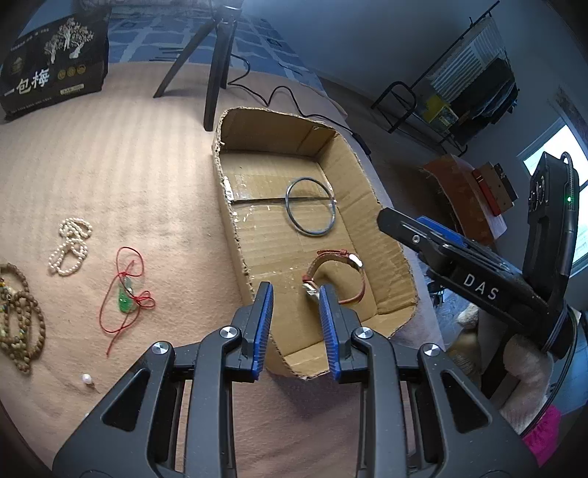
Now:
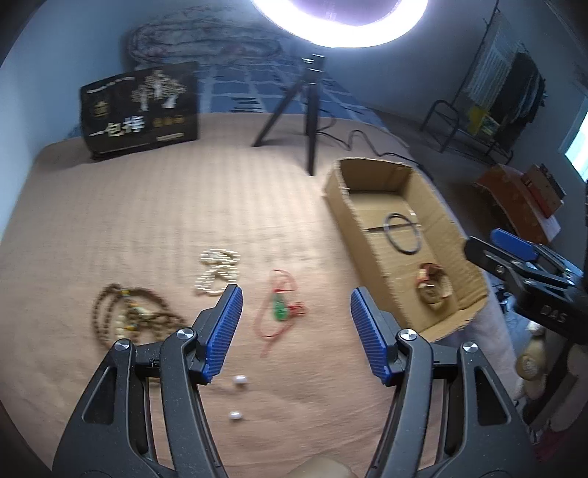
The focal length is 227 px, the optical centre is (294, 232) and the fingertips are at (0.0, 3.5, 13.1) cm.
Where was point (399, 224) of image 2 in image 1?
[305, 196]
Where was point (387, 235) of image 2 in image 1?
[286, 209]
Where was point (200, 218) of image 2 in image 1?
[68, 181]
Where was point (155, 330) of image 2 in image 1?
[18, 314]
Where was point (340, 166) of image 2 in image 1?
[226, 115]
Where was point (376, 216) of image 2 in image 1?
[274, 183]
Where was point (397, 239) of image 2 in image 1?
[299, 215]
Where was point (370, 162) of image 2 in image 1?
[275, 115]
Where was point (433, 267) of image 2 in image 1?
[337, 257]
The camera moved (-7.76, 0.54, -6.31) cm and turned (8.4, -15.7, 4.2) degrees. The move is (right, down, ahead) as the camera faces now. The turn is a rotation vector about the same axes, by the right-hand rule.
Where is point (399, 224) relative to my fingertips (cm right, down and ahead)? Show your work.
In image 1: (305, 196)
Lens distortion: too large to triangulate
Estimated depth: about 33.3 cm
Right of the camera: about 16.6 cm
Down from the camera: about -1.2 cm
From the fingertips = (right, down, depth) - fingertips = (16.6, -1.2, 33.3) - (0.0, 3.5, 13.1) = (16.6, -4.7, 20.2) cm
Between the fingers? no
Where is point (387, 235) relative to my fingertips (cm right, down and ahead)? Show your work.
In image 1: (286, 209)
Lens distortion: too large to triangulate
Estimated depth: about 31.5 cm
Right of the camera: about 13.6 cm
Down from the camera: about 0.5 cm
From the fingertips = (right, down, depth) - fingertips = (13.6, 0.5, 31.5) - (0.0, 3.5, 13.1) = (13.6, -3.0, 18.4) cm
Between the fingers? no
